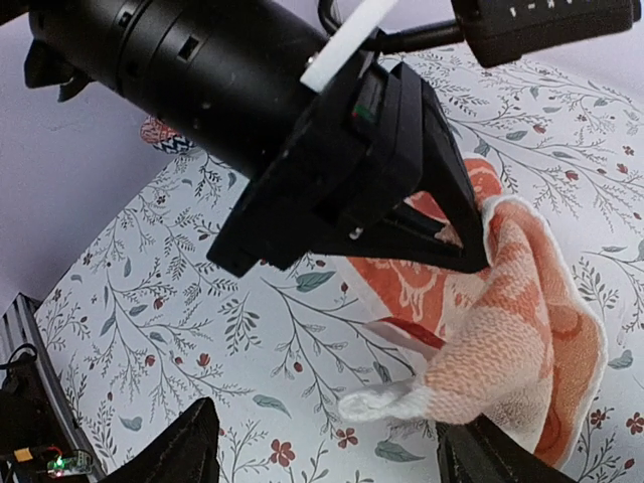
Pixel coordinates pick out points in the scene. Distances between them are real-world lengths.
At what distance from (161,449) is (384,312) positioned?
7.92 inches

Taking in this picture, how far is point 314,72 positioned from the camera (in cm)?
7.7

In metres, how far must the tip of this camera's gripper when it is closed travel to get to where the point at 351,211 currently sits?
0.06

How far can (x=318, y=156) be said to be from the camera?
66 mm

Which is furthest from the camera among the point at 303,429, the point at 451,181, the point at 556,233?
the point at 556,233

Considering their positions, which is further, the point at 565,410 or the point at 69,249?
the point at 69,249

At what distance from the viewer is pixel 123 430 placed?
22.8 centimetres

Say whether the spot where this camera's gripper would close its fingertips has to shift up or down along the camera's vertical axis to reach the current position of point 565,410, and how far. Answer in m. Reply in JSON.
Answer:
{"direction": "down", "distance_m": 0.026}

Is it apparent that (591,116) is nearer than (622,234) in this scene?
No

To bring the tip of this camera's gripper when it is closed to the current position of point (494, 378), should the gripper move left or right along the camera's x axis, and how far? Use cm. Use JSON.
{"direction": "right", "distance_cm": 3.7}

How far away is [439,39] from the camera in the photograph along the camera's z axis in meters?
0.08

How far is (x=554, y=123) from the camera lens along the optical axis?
31.7 cm

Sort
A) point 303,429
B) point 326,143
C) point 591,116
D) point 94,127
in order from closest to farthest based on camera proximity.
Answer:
point 326,143, point 303,429, point 591,116, point 94,127

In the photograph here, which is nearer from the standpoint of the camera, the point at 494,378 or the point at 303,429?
the point at 494,378

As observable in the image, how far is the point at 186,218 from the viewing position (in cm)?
35.1

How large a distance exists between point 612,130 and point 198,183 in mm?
502

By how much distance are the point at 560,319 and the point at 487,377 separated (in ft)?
0.25

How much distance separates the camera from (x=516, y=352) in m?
0.07

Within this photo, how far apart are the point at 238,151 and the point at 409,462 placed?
204mm

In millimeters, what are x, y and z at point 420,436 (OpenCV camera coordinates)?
(62, 127, 191)

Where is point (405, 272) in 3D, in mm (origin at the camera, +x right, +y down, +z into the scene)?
(58, 23, 238)

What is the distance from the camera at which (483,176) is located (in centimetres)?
26.9

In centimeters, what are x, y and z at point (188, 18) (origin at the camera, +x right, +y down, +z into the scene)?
(-3.7, -6.1, 7.7)

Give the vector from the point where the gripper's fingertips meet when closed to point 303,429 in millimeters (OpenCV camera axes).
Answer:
(-15, 77, 116)

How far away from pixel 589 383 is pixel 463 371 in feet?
0.34

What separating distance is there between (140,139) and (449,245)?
44.2cm

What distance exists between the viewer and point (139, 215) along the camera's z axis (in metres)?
0.38
